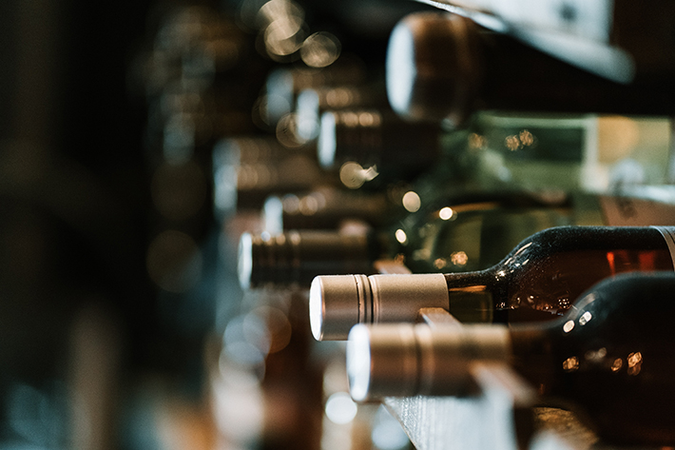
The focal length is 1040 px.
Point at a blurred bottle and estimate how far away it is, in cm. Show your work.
Location: (329, 209)
Edge pixels: (262, 213), (399, 205)
Size in the image = √((399 - 262)² + (213 - 205)²) = 137 px
True size ≈ 8.5 cm
Distance from the camera = focal length × true size / size in the image = 1040 × 8.5 / 137 = 64.5 cm
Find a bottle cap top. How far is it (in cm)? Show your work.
Location: (371, 301)
Edge pixels: (309, 311), (447, 287)
Size in the image = √((447 - 309)² + (311 - 287)²) = 140 px
True size ≈ 5.8 cm
Distance from the camera = focal length × true size / size in the image = 1040 × 5.8 / 140 = 43.1 cm
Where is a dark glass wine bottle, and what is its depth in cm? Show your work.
Location: (402, 238)
Edge pixels: (239, 264), (596, 211)
Size in the image = √((596 - 239)² + (264 - 211)²) = 361 px
True size ≈ 19.5 cm
Distance from the camera = focal length × true size / size in the image = 1040 × 19.5 / 361 = 56.2 cm
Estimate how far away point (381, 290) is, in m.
0.428
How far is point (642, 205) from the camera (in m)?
0.523
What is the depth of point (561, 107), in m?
0.570
